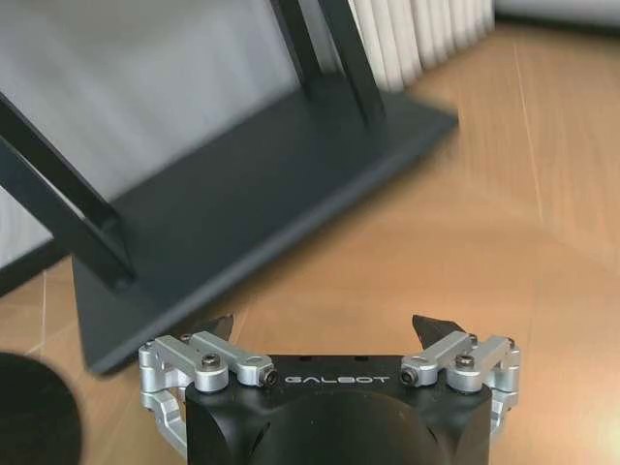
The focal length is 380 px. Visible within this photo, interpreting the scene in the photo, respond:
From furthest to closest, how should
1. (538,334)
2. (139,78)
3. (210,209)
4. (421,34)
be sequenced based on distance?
(421,34) → (139,78) → (210,209) → (538,334)

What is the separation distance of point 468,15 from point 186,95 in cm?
61.3

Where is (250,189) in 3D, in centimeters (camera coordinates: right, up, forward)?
(-8.2, 7.0, 57.3)

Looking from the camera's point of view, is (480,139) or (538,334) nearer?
(538,334)

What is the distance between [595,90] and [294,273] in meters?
0.573

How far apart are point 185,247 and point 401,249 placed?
0.306 m

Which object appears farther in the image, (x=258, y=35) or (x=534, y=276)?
(x=258, y=35)

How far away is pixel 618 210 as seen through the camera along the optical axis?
1.586 ft

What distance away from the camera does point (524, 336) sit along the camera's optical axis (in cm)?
43.0

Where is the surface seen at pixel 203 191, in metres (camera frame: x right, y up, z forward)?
(-0.164, 0.072, 0.617)

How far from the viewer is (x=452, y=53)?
78.4cm

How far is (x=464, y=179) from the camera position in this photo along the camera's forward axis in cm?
58.5

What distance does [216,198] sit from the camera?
592 millimetres

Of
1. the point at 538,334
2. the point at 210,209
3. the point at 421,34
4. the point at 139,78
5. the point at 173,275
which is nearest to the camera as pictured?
the point at 538,334

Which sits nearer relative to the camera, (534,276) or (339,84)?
(534,276)

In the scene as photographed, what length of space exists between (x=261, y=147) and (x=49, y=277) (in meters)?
0.502

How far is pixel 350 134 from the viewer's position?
1.919ft

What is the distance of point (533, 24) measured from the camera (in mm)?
765

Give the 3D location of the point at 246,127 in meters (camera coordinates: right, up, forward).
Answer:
(-0.106, 0.198, 0.692)

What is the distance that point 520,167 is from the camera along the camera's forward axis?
56.8 centimetres

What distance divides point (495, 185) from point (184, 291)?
46.7 cm

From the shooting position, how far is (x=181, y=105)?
0.712 meters

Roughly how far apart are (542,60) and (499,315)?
526 millimetres
